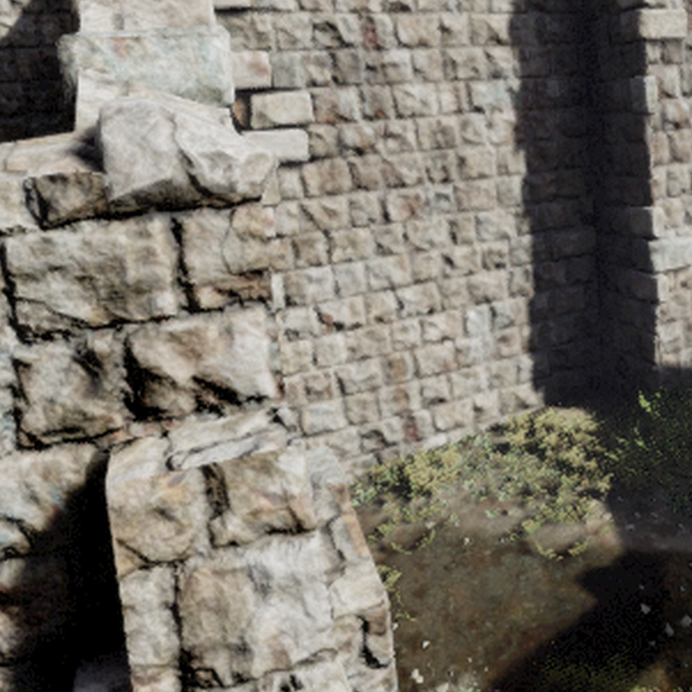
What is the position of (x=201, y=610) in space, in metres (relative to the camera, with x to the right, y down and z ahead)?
(-0.54, 1.03, 3.26)

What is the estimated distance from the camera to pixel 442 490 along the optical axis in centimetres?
913

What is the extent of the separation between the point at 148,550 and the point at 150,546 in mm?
18

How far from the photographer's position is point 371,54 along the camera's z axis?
28.0 ft

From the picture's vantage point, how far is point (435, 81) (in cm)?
880

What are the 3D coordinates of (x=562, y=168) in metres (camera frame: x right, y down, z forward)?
(2.94, -2.42, 9.55)

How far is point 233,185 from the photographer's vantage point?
3415mm

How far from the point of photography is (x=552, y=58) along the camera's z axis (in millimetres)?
9150

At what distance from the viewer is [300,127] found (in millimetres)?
8522

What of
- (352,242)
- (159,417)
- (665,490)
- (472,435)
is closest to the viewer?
(159,417)

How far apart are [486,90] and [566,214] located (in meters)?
2.07

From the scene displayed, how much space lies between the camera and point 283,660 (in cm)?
329

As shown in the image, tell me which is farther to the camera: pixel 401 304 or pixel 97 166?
pixel 401 304

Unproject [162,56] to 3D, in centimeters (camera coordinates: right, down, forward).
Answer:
(-104, -168, 438)

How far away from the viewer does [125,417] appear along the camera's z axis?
3.65m

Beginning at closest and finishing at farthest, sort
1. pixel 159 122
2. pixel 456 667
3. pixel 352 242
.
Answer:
pixel 159 122 → pixel 456 667 → pixel 352 242

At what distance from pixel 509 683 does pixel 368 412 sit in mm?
3835

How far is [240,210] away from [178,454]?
1094 millimetres

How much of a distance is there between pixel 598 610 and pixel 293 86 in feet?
20.8

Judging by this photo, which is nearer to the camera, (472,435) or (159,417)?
(159,417)

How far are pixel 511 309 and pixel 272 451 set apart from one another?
23.2 feet

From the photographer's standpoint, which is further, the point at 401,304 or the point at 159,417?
the point at 401,304

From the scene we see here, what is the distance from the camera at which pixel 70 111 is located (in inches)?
174
